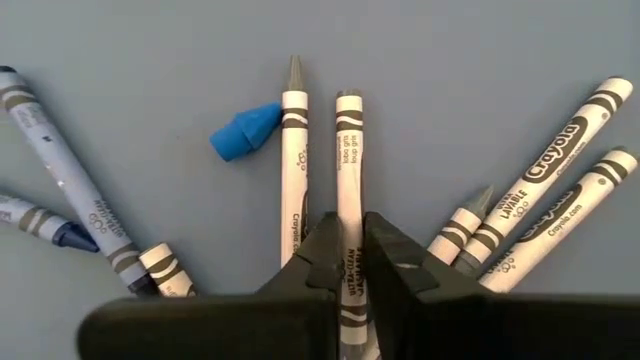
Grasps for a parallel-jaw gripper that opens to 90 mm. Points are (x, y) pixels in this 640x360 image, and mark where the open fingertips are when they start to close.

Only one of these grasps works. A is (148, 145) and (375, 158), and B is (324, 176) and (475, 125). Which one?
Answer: A

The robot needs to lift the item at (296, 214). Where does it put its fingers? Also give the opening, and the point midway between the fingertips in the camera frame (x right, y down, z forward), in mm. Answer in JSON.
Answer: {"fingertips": [[183, 159], [346, 137]], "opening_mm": 53, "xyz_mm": [-18, -10, 106]}

